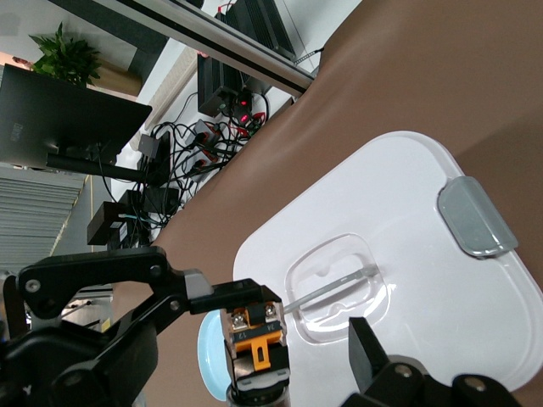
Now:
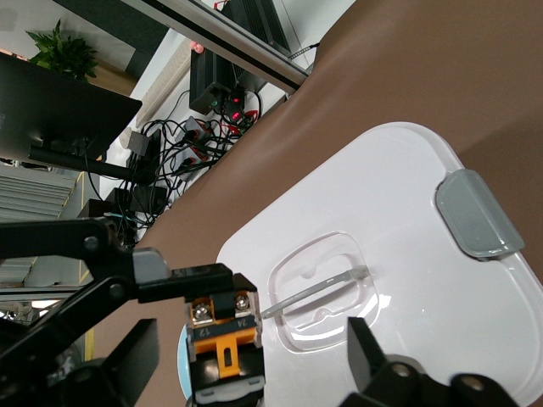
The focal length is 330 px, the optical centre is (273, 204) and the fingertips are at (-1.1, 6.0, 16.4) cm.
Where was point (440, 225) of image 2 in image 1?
[443, 227]
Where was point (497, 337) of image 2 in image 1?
[494, 327]
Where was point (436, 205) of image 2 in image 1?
[438, 209]
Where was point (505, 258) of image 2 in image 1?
[501, 256]
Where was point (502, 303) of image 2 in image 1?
[498, 296]
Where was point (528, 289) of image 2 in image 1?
[521, 284]
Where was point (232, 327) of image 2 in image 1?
[263, 330]
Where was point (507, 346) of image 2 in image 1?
[503, 334]
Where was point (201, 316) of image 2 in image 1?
[238, 323]
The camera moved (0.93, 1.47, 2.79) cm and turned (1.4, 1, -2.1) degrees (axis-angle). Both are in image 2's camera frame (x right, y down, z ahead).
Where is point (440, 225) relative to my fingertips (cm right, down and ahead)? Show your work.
Match in image 1: (443, 227)
Lens distortion: small
Without the rotation = (443, 227) rotated by (-1.4, -1, 2.1) degrees = (435, 241)
Shift in y = 241 - 225 = 16 px
Pixels from centre = 241 - 204 = 37 px
Depth = (focal length · move down - pixels from centre · move ahead) / shift = (330 · 1.47 - 37 · 2.79) / 16 = (485.1 - 103.23) / 16 = 381.87 / 16 = 23.9 cm
Right of the camera = (x - centre x) · depth / focal length = (440 - 273) · 23.9 / 330 = 12.1 cm
Down from the camera = (y - centre y) · depth / focal length = (225 - 204) · 23.9 / 330 = 1.5 cm
Offset = (right, down, depth) - fingertips = (12.1, 1.5, 23.9) - (-1.1, 6.0, 16.4) = (13.2, -4.5, 7.5) cm
If I closed now, would that point be between the fingertips? no
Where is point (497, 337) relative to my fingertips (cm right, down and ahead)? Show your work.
Match in image 1: (494, 327)
Lens distortion: small
Without the rotation = (494, 327) rotated by (-1.4, -1, 2.1) degrees = (483, 343)
Shift in x = 483 - 497 = -14 px
Pixels from centre = 483 - 273 = 210 px
Depth = (focal length · move right - pixels from centre · move ahead) / shift = (330 · 0.93 - 210 · 2.79) / (-14) = (306.9 - 585.9) / (-14) = -279 / (-14) = 19.9 cm
Right of the camera ≈ 13.7 cm
Down from the camera ≈ 8.2 cm
Offset = (right, down, depth) - fingertips = (13.7, 8.2, 19.9) - (-1.1, 6.0, 16.4) = (14.8, 2.2, 3.5) cm
If I closed now, would that point be between the fingertips? no
